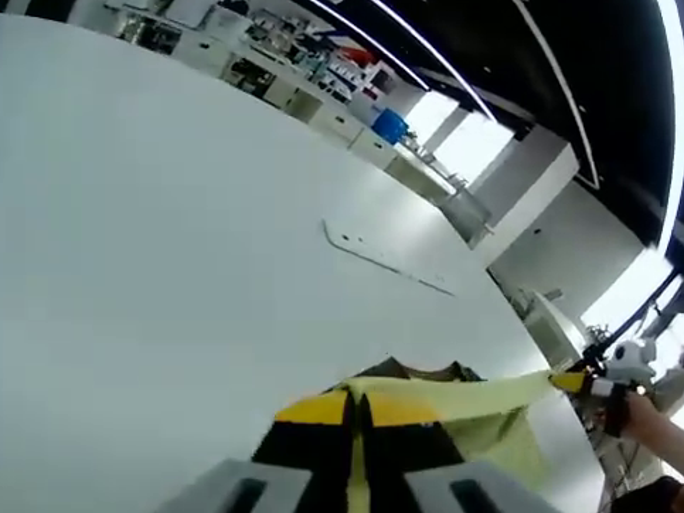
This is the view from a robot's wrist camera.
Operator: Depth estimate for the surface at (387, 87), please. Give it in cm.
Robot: 477.1 cm
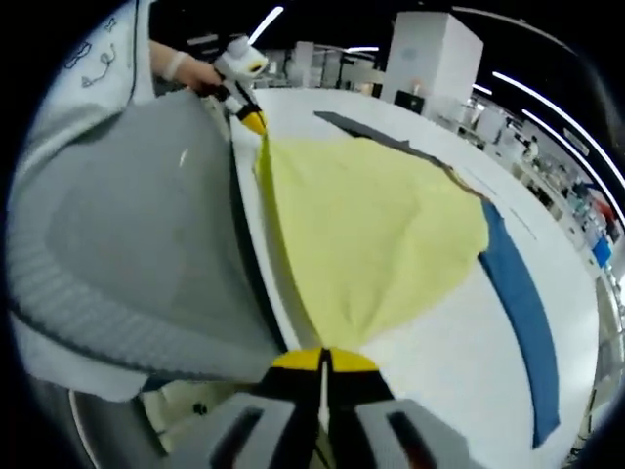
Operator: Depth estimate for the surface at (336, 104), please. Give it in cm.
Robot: 75.3 cm
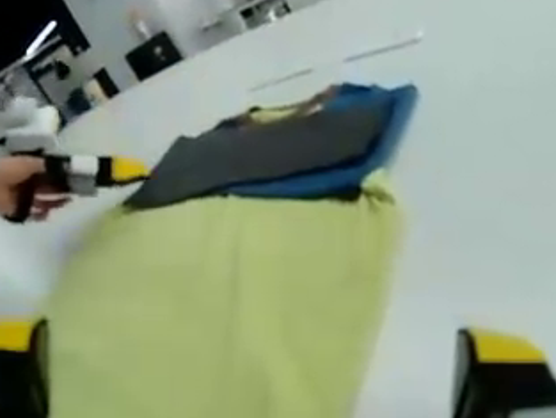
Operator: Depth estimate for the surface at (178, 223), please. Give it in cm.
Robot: 35.9 cm
